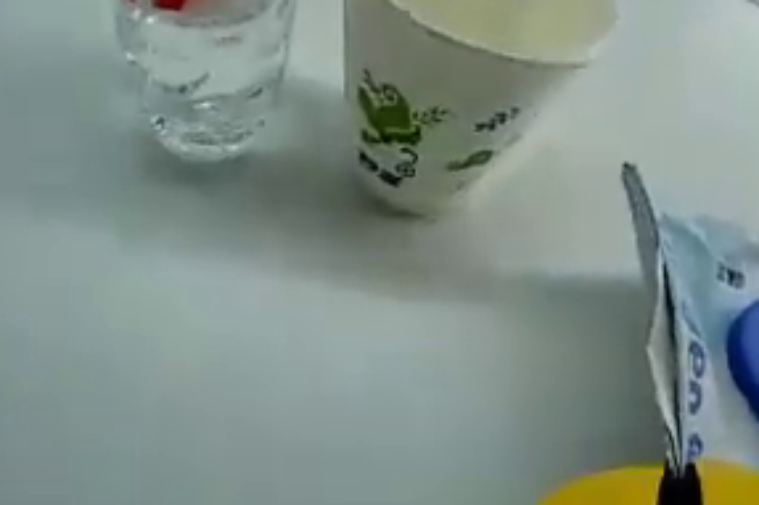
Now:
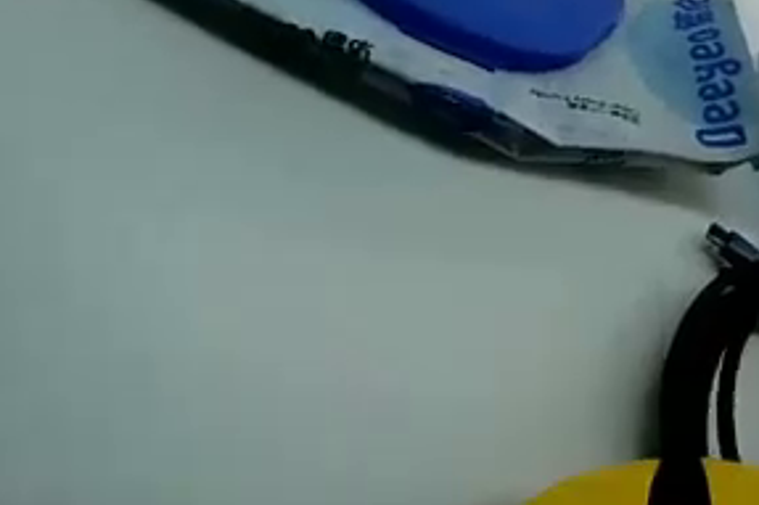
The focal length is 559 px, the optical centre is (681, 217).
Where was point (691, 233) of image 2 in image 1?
out of view
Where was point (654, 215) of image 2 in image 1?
out of view
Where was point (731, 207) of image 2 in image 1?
out of view
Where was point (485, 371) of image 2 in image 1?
out of view
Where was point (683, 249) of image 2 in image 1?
out of view
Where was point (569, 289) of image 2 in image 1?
out of view
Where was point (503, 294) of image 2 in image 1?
out of view
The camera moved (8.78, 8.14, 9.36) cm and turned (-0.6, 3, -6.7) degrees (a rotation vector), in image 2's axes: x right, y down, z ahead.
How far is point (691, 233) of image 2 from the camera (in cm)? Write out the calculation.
Same point in image 1: out of view, so can't triangulate
Estimated depth ≈ 18.0 cm
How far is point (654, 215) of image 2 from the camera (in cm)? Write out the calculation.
Same point in image 1: out of view, so can't triangulate
Estimated depth ≈ 17.2 cm
